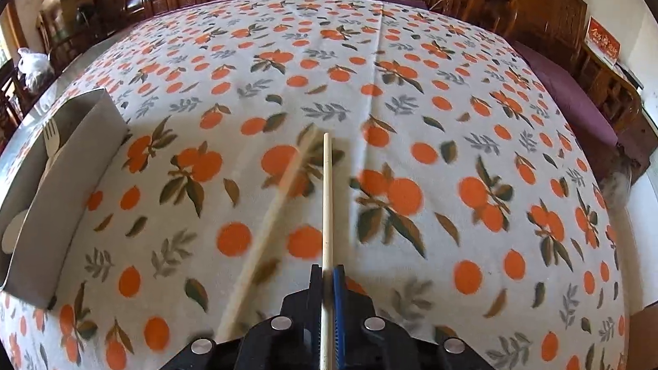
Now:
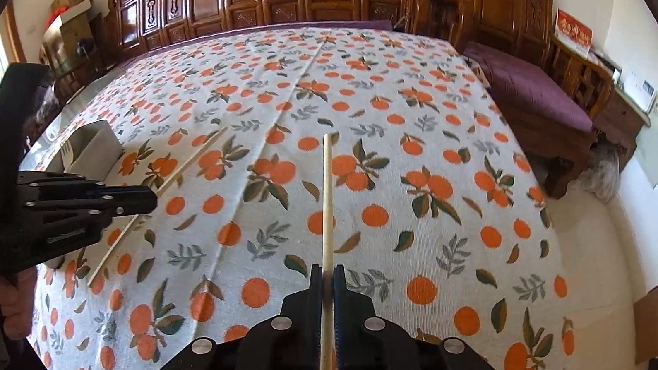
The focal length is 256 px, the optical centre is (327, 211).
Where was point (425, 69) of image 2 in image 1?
[500, 68]
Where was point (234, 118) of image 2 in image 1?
[303, 98]
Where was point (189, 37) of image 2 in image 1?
[200, 2]
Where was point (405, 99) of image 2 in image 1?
[500, 105]
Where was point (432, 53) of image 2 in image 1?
[496, 49]
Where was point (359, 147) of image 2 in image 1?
[481, 168]
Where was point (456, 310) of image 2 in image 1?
[567, 360]
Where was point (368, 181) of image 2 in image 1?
[503, 218]
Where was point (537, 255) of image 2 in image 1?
[611, 298]
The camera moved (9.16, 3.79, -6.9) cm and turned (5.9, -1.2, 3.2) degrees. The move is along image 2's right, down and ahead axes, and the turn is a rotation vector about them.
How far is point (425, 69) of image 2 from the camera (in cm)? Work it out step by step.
In image 1: (500, 68)
Lens distortion: too large to triangulate
Estimated depth ≈ 36.1 cm
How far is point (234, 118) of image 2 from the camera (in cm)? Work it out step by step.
In image 1: (303, 98)
Lens distortion: too large to triangulate
Estimated depth ≈ 28.1 cm
